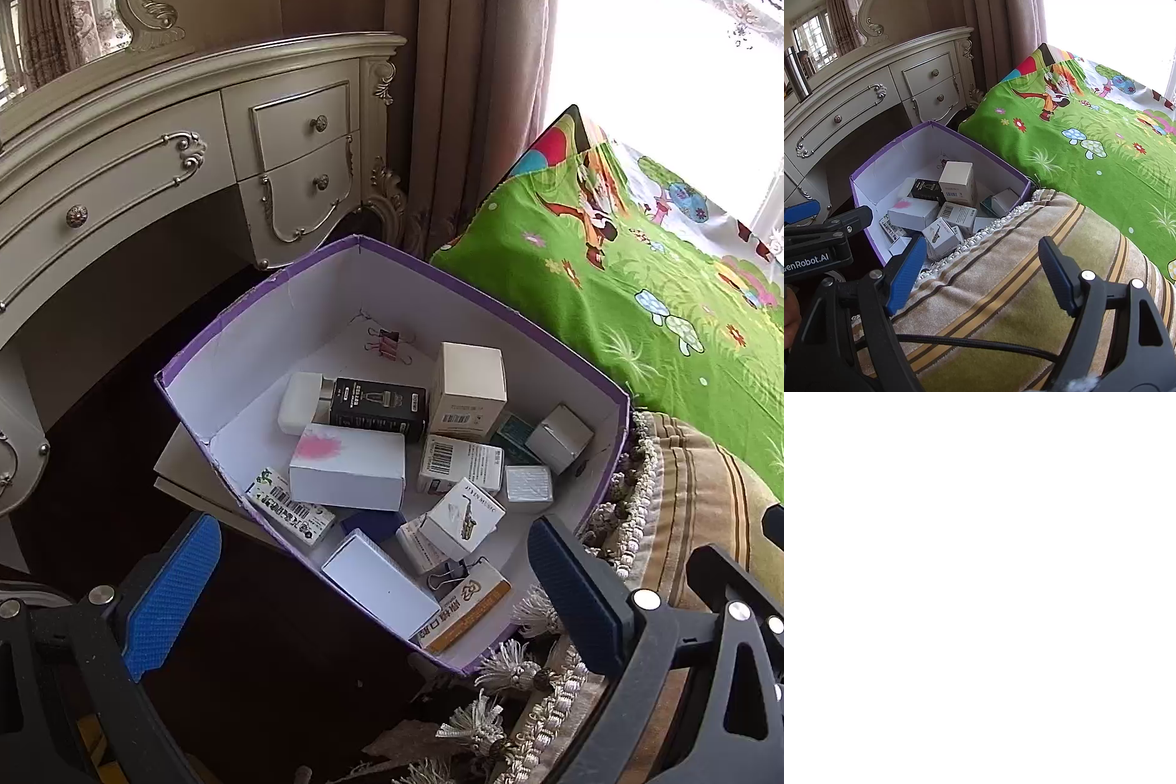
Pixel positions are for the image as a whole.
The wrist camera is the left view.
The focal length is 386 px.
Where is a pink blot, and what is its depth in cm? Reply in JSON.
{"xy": [320, 447], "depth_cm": 30.5}
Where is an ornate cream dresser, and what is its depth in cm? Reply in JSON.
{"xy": [99, 179], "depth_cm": 30.5}
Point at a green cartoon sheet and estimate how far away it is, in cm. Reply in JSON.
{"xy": [660, 298], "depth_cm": 33.9}
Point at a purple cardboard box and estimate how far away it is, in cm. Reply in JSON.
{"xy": [230, 341], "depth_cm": 31.6}
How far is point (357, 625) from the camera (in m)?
0.723
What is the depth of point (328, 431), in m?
0.323
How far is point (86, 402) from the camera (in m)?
0.928
